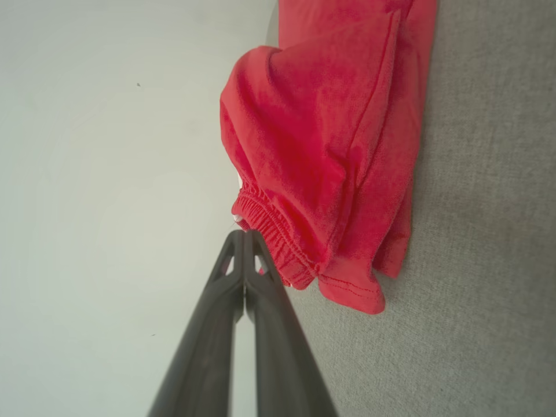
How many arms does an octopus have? Eight arms
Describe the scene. A crumpled red piece of clothing with a gathered elastic edge lies on a grey, fabric-like surface. A plain pale surface fills the left side of the view. The dark, pointed tip of a gripper reaches in from the bottom.
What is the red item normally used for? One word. Wearing
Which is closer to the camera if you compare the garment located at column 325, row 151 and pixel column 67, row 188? the garment located at column 325, row 151
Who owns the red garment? I can't tell from the photo who owns it.
